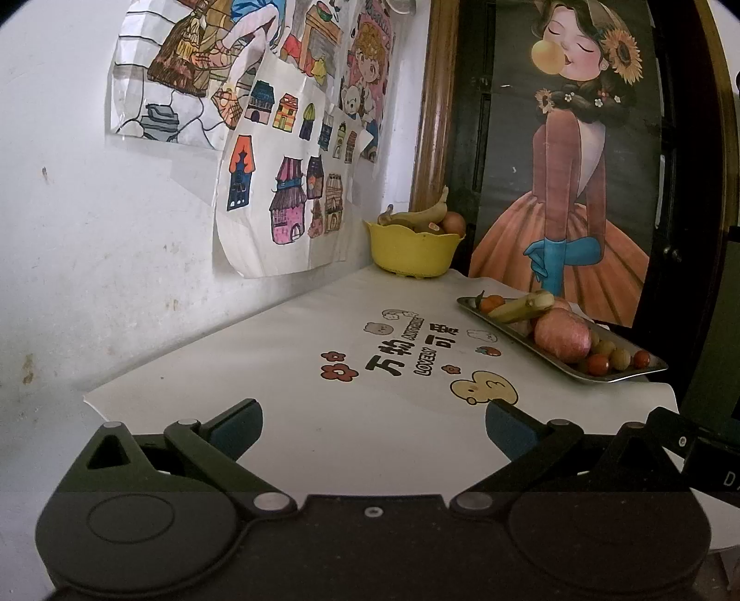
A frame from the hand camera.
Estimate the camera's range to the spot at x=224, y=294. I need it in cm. 33.4
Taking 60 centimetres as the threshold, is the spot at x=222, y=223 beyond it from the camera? no
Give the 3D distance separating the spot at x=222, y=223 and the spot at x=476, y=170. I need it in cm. 84.8
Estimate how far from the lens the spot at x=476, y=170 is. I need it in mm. 929
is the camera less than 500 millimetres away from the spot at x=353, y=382 yes
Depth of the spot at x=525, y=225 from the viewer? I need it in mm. 930
